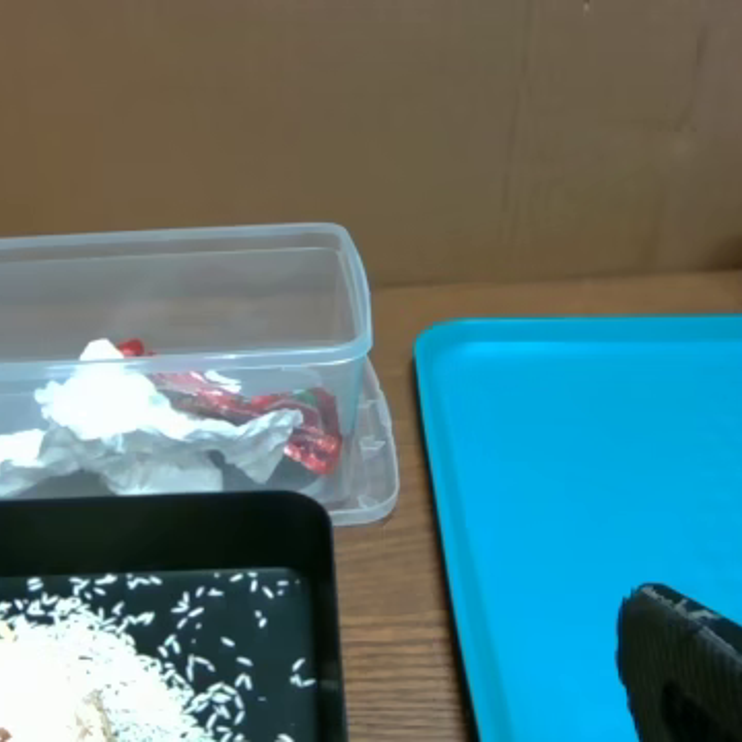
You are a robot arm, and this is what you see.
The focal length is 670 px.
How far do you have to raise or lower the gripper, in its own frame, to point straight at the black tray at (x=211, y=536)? down by 13.6 cm
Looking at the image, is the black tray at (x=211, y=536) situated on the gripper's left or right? left
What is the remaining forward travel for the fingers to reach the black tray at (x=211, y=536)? about 17.8 cm
